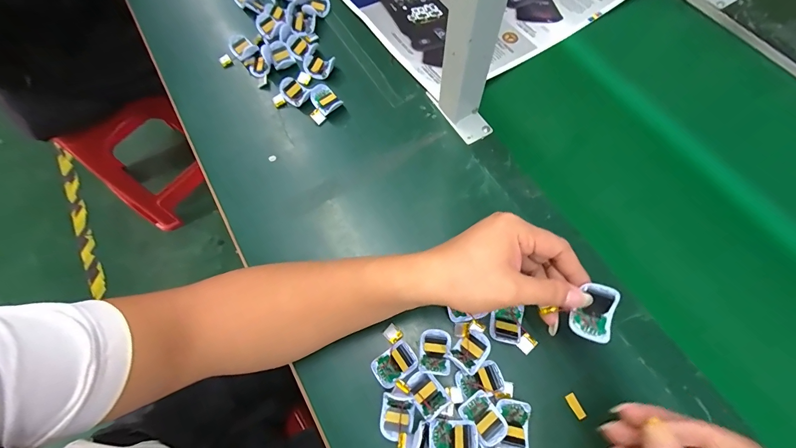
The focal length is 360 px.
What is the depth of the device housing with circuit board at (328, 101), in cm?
46.9
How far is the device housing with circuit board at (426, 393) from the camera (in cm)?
33.2
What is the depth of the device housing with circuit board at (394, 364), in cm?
34.5
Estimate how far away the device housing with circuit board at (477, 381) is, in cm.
33.4
